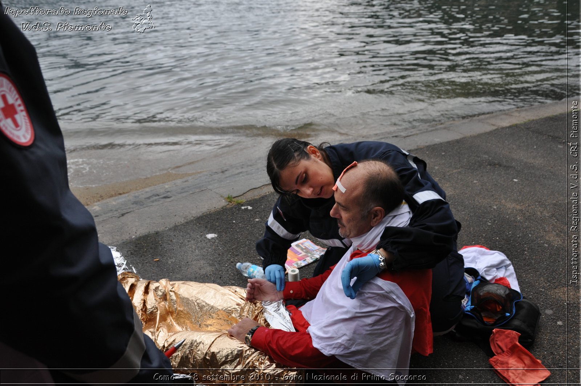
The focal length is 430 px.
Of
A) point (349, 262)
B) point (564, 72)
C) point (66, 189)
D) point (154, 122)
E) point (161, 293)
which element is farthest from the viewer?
point (564, 72)

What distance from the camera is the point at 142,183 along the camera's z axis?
5.77m

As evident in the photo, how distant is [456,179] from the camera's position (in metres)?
4.35

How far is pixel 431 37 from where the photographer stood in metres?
14.5

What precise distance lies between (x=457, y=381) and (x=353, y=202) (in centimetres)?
109

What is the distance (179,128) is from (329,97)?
3275 mm

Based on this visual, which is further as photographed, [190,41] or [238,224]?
[190,41]

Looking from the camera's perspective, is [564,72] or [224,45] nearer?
[564,72]

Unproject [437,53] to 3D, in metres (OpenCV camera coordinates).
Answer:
(4.22, -4.02, 12.38)

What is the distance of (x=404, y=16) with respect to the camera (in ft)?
62.6

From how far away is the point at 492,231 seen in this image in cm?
345

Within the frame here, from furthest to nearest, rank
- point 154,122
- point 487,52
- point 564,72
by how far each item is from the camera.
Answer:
point 487,52, point 564,72, point 154,122

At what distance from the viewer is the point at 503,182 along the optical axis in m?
4.21

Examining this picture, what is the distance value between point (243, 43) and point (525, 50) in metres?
8.94

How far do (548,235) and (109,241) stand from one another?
348cm

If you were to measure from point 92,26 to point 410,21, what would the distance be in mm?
13850

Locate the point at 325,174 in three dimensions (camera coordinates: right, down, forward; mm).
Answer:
(191, -101, 2344)

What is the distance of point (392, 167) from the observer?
2236 mm

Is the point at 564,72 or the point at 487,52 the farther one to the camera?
the point at 487,52

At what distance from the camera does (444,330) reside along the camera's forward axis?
92.4 inches

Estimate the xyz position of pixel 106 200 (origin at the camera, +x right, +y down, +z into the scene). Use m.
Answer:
(-1.86, 0.08, 4.32)

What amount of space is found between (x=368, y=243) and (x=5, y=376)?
159cm

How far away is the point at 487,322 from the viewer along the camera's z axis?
240 centimetres
